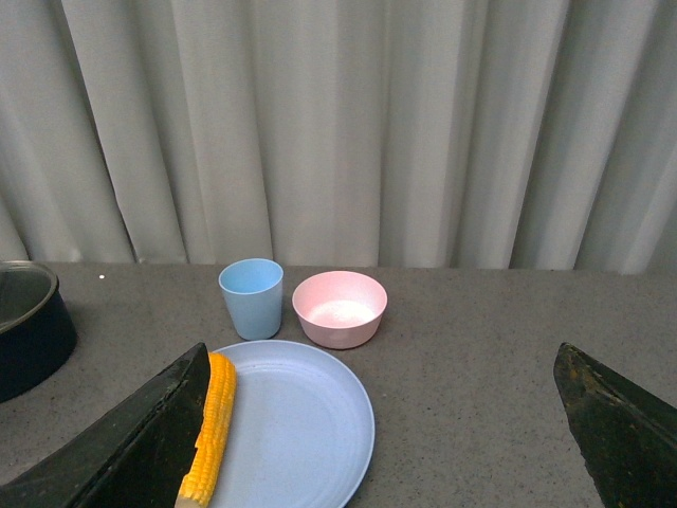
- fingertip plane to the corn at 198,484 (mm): 122
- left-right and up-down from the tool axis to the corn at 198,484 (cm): left 12.0, down 25.2
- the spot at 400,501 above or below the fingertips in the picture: below
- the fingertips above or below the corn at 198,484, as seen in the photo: above
